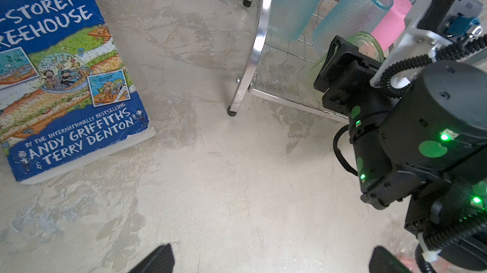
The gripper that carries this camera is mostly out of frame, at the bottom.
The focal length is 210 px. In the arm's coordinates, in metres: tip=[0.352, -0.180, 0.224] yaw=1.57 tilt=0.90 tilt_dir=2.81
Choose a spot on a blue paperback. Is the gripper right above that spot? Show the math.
Blue paperback: at (64, 83)
Spot straight below the gripper: (208, 237)
Gap right in the image ≈ -0.179 m
Gap up in the image ≈ 0.157 m
Image right, in the arm's axes = (cos(yaw), sin(yaw)) = (cos(1.57), sin(1.57)) = (0.001, 1.000)
Image up, in the arm's axes = (-sin(yaw), cos(yaw)) = (-1.000, 0.001)
Move = gap right · image right + gap up · image up = -0.179 · (0.001, 1.000) + 0.157 · (-1.000, 0.001) = (-0.157, -0.179) m
Target = tip + move = (0.352, -0.180) + (-0.157, -0.179) = (0.195, -0.359) m
Length of the move = √((-0.157)² + (-0.179)²) = 0.238 m
Lined up (within 0.02 m)? 0.238 ≥ 0.02, so no
